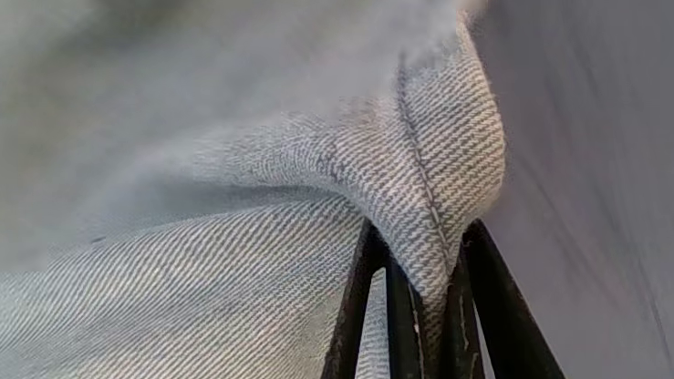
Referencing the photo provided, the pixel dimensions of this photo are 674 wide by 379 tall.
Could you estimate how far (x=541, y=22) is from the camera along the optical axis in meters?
0.296

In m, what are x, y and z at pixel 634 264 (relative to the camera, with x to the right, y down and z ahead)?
(0.157, 0.040, 0.298)

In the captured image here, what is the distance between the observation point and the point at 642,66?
288mm

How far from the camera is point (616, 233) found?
0.297 meters

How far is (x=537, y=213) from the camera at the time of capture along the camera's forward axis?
0.303 metres

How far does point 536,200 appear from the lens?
11.91 inches

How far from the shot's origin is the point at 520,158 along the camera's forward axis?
0.302m

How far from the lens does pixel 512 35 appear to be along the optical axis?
0.983 feet

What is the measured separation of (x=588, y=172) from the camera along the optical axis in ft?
0.975

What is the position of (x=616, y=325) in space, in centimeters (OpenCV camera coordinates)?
(15.2, 7.4, 30.5)

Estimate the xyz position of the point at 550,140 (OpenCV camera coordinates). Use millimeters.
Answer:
(111, -25, 299)

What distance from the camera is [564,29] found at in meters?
0.294
